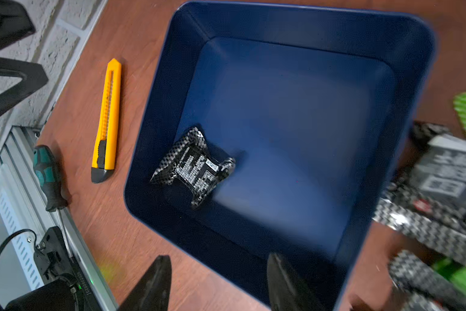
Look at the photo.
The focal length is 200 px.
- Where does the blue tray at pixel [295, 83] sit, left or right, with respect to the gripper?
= right
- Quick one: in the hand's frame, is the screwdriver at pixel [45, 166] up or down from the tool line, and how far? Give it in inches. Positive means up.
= -2.9
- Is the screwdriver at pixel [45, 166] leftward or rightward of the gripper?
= left
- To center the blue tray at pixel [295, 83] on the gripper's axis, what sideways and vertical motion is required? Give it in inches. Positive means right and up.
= [2.6, 2.3]
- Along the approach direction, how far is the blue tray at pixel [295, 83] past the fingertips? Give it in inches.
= 5.2
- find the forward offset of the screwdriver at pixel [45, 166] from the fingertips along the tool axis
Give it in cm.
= 21.2
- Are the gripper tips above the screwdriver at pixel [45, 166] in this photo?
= no
